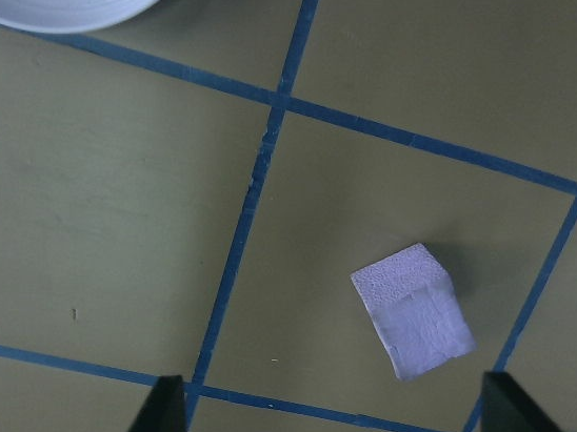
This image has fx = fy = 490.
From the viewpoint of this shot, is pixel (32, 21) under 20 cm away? nope
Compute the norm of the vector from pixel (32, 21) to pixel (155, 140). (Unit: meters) 0.098
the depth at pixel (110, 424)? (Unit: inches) 15.7
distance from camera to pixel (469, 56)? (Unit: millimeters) 326
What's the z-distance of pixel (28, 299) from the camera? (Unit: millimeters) 360
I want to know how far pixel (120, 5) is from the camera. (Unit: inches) 11.3
